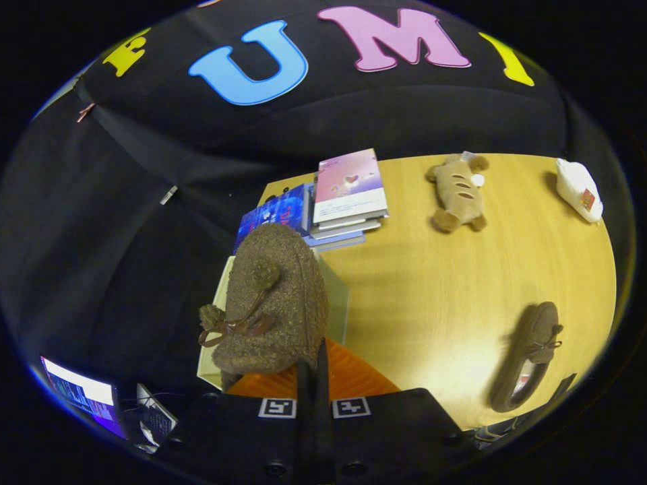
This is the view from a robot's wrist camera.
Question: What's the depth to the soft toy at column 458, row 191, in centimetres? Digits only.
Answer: 40.2

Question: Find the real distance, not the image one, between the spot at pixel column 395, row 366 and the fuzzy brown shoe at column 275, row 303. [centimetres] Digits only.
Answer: 33.4

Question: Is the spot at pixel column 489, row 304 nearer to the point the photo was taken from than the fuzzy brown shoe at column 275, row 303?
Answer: No

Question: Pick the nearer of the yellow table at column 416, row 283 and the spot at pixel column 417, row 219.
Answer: yellow table at column 416, row 283

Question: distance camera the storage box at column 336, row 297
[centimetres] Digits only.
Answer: 37.8

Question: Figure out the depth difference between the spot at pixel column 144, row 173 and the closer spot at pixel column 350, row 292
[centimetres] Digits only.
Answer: 28.2

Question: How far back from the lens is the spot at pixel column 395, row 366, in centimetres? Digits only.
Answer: 32.3

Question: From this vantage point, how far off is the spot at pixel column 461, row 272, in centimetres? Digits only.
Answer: 36.8

